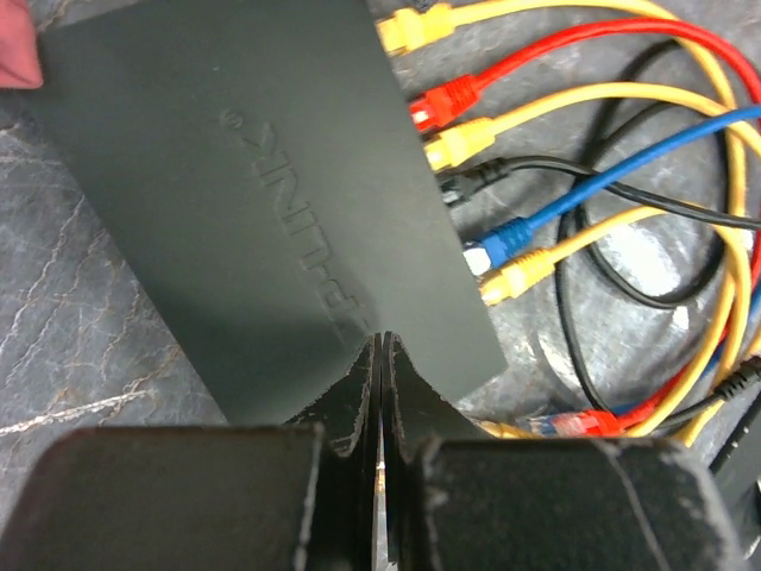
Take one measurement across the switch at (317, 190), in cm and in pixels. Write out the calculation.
Real size ≈ 9.6 cm
Edge pixels: (130, 263), (421, 151)
Size in pixels = sqrt((421 - 130)^2 + (263 - 151)^2) = 312 px
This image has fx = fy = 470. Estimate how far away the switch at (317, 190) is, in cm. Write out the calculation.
Depth = focal length * real size / size in pixels = 470 * 9.6 / 312 = 14.5 cm
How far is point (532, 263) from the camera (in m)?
0.187
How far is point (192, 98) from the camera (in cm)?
13.0
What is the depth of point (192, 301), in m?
0.139
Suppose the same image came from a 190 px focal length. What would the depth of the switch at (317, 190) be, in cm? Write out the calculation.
Depth = focal length * real size / size in pixels = 190 * 9.6 / 312 = 5.8 cm
